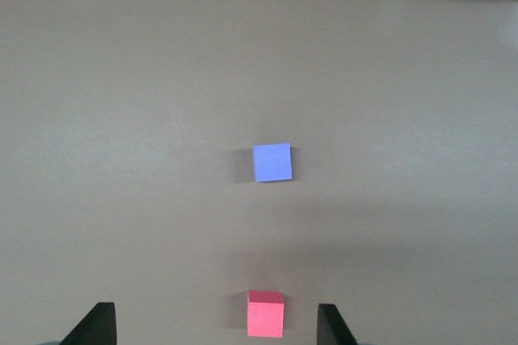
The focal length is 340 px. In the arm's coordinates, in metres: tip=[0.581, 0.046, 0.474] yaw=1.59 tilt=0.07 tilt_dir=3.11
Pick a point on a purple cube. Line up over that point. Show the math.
Purple cube: at (271, 159)
Where the gripper would land: (232, 221)
Error right in the picture ~ 0.069 m
Error up in the picture ~ 0.112 m
Picture right, in the arm's axes = (cos(yaw), sin(yaw)) = (cos(1.59), sin(1.59)) = (-0.019, 1.000)
Picture up, in the arm's axes = (-sin(yaw), cos(yaw)) = (-1.000, -0.019)
Move = error right * picture right + error up * picture up = 0.069 * (-0.019, 1.000) + 0.112 * (-1.000, -0.019) = (-0.113, 0.067) m
New position = tip + move = (0.581, 0.046) + (-0.113, 0.067) = (0.468, 0.113) m
Length of the move = sqrt((-0.113)**2 + 0.067**2) = 0.131 m
Lined up before moving (within 0.02 m)? 0.131 >= 0.02, so no
